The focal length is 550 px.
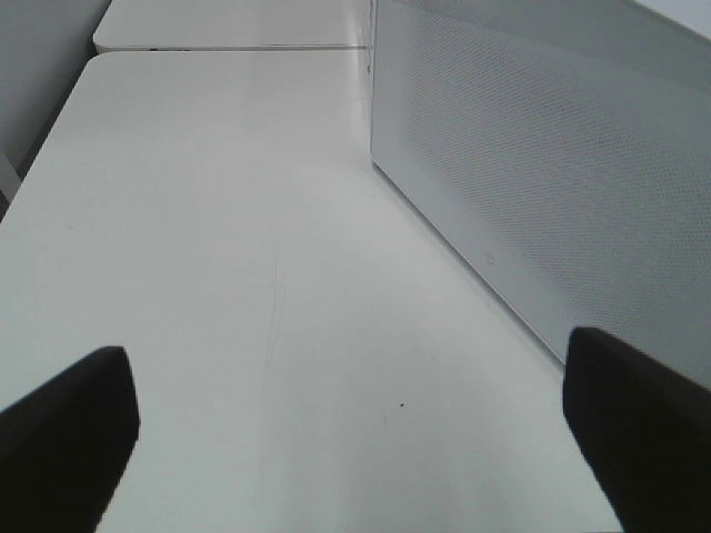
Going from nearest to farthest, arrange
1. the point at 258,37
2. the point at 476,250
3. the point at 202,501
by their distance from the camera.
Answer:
the point at 202,501, the point at 476,250, the point at 258,37

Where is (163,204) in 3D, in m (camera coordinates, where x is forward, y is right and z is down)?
(0.514, -0.177, -0.035)

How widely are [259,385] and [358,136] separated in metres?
0.295

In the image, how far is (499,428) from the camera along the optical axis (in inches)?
14.66

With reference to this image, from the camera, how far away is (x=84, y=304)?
44.0cm

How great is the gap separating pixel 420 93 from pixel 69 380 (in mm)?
369

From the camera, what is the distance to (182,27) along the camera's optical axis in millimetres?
729

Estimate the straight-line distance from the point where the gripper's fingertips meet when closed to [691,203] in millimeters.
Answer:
217

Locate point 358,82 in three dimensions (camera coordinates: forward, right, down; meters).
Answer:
(0.646, 0.006, -0.188)

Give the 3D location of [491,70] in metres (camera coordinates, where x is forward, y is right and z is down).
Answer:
(0.346, 0.087, -0.108)

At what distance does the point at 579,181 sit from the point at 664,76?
0.081 m

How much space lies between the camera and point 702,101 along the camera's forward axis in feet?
0.776

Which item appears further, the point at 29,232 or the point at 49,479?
the point at 29,232

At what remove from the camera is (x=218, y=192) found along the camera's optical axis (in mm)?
525

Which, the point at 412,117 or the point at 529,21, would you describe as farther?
the point at 412,117

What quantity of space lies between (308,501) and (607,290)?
223mm

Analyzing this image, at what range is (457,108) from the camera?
1.285 ft

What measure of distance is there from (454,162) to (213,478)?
0.909 feet

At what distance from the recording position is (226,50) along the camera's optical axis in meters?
0.694

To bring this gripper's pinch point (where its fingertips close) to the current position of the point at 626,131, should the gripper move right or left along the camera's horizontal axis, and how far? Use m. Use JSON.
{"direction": "right", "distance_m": 0.137}

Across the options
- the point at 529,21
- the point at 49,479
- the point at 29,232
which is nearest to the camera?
the point at 49,479

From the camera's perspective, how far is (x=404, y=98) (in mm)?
447

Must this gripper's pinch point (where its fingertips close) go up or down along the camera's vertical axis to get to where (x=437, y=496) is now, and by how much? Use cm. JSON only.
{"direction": "down", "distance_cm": 12.7}

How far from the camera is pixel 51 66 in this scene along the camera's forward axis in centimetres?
64.4

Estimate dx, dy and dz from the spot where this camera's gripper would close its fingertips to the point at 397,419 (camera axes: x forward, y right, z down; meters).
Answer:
(0.256, 0.030, 0.090)
